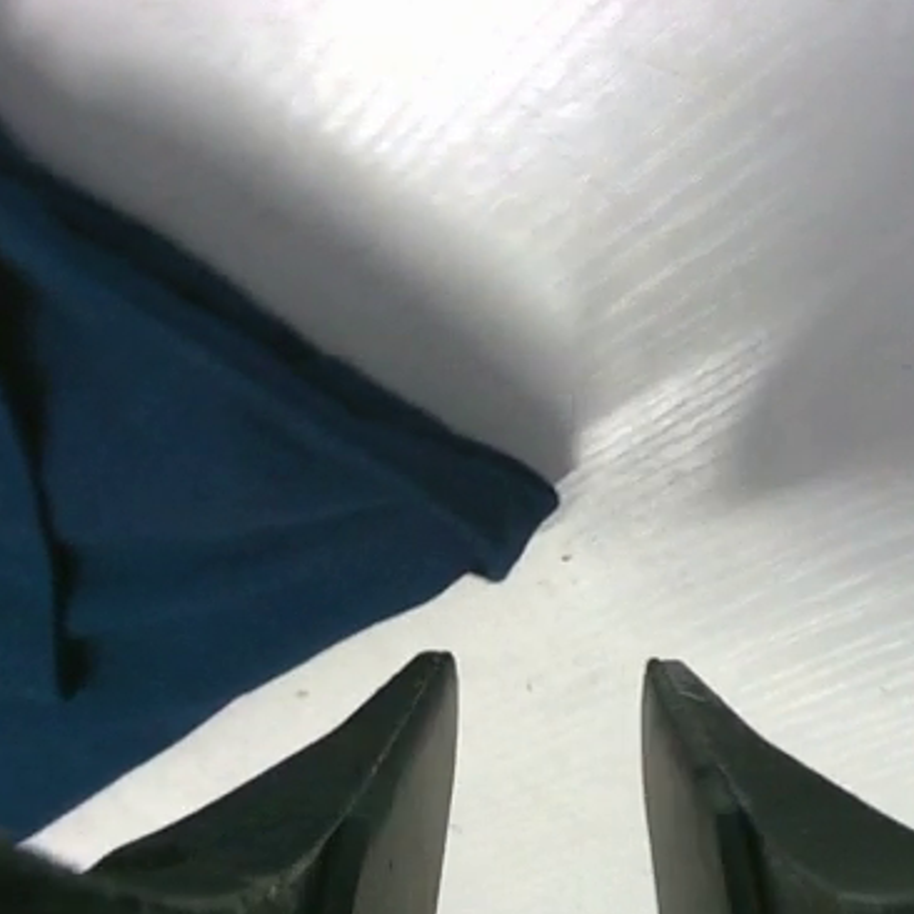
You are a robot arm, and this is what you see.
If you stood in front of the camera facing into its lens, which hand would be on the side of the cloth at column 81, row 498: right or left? right
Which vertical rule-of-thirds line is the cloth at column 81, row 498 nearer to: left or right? left
